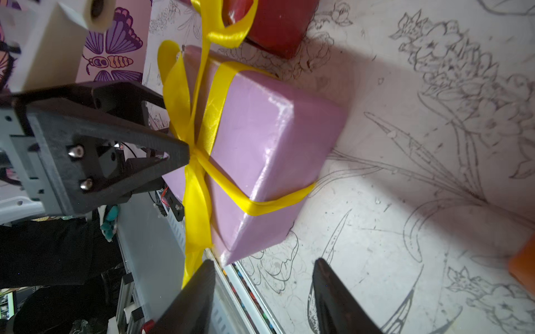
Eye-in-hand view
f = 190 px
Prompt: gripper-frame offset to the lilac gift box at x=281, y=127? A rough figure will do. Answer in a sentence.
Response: The TCP reaches the lilac gift box at x=281, y=127 after a tool-frame translation of 1 centimeter to the right, 6 centimeters up and 4 centimeters forward.

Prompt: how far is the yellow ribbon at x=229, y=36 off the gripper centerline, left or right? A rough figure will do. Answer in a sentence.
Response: The TCP must translate sideways to align with the yellow ribbon at x=229, y=36, by 2 centimeters to the left.

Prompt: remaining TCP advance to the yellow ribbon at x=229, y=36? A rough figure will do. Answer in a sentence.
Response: Ignoring sideways offset, the yellow ribbon at x=229, y=36 is ahead of the fingertips along the tool axis by 7 centimeters.

